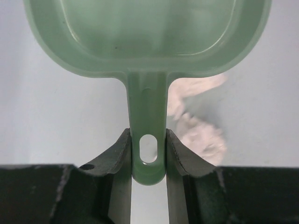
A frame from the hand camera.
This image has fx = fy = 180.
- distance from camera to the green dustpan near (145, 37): 12.9 cm
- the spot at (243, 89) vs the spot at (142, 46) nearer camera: the spot at (142, 46)
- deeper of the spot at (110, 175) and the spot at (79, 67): the spot at (79, 67)
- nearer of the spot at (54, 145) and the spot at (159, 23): the spot at (159, 23)
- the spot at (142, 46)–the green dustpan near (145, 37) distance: 0.6 cm
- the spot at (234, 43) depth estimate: 11.6 cm
